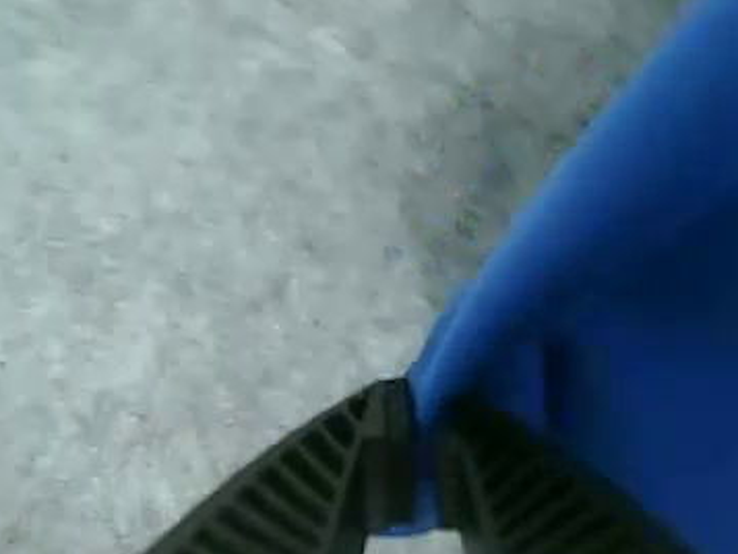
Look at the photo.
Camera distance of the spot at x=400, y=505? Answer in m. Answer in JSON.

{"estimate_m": 0.122}

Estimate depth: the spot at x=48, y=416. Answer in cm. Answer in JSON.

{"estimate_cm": 22.0}

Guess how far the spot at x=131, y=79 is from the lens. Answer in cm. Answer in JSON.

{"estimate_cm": 21.4}

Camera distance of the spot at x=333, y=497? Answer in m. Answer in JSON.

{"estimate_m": 0.109}

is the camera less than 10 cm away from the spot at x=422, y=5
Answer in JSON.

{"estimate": false}

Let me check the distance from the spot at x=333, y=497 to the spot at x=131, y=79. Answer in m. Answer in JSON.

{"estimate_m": 0.135}

